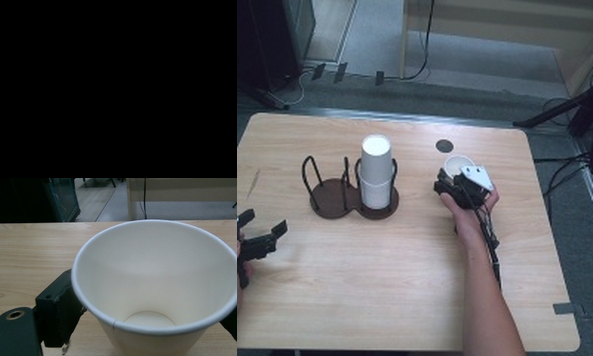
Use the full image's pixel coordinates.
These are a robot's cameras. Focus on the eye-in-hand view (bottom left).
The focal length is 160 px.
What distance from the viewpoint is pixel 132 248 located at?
9.4 centimetres

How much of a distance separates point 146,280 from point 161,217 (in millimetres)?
1870

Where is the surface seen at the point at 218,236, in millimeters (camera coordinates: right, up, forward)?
(159, 48, 243)

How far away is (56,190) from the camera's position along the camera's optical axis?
56.27 inches

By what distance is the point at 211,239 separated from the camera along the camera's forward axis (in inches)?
3.29

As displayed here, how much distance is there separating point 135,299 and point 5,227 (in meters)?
0.337

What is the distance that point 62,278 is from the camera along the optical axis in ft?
0.262

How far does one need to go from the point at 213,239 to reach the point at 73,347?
0.132m

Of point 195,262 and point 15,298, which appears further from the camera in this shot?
point 15,298

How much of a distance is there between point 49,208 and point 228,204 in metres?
2.103

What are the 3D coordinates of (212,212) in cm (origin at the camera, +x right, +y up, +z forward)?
(111.6, 64.9, 181.4)

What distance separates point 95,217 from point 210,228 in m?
1.820

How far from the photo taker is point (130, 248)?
0.094 m

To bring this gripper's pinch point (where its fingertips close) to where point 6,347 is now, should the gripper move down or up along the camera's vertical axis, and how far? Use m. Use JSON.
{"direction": "down", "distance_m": 0.017}

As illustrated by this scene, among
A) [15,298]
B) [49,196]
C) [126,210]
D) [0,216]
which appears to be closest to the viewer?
[15,298]

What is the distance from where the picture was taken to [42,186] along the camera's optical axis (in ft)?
3.902

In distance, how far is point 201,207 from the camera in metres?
1.950

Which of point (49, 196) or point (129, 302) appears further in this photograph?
point (49, 196)

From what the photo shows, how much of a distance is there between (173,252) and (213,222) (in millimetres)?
234

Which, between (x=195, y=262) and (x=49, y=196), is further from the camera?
(x=49, y=196)

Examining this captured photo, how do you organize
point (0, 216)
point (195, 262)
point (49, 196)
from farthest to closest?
point (49, 196), point (0, 216), point (195, 262)

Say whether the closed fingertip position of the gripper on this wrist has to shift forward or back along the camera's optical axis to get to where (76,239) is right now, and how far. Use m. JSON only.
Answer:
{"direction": "forward", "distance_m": 0.162}

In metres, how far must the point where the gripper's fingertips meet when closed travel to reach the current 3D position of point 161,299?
0.022

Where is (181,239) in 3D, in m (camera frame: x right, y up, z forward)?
(0.040, 0.017, 0.098)

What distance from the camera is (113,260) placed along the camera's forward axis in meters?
0.091

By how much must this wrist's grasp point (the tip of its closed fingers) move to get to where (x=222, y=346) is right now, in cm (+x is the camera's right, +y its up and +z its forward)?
(6.5, -5.8, 1.1)

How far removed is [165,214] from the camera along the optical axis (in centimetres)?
186.7
